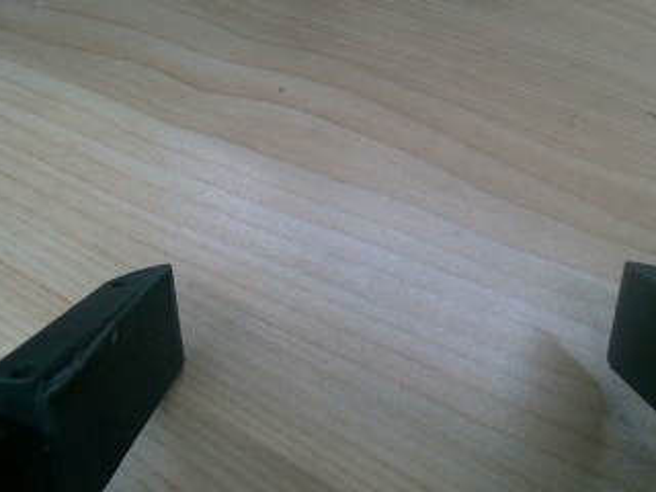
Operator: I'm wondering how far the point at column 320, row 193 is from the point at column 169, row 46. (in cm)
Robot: 9.6 cm
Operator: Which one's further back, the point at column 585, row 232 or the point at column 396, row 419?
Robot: the point at column 585, row 232
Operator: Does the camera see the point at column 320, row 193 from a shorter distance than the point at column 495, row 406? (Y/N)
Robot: N
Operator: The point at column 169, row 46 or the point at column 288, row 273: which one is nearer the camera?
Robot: the point at column 288, row 273
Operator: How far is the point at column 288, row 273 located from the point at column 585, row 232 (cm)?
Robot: 9.6 cm
